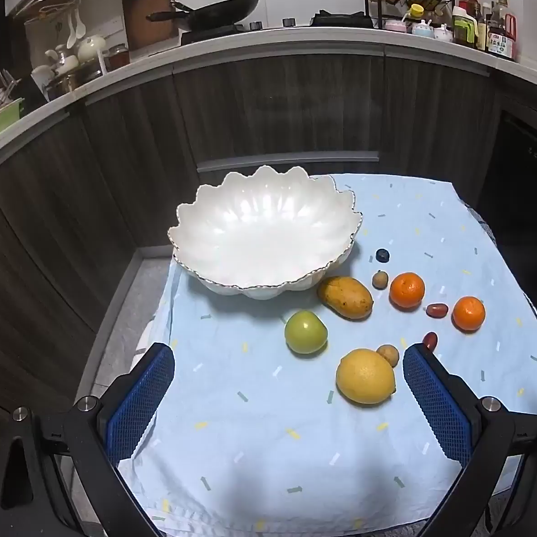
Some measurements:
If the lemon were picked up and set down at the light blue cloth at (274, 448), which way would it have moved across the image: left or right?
Left
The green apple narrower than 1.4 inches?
No
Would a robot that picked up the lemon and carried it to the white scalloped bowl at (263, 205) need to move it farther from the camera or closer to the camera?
Farther
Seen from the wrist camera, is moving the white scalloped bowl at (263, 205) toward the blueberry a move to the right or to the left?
Right
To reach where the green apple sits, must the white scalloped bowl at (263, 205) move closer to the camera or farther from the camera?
Closer
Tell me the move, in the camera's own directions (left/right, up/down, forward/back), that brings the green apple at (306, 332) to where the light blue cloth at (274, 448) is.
Left: 1.3 inches, down: 4.4 inches, back: 2.1 inches
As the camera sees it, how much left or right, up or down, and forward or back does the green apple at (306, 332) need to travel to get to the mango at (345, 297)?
Right: 2.0 inches, up: 1.3 inches, forward: 1.6 inches
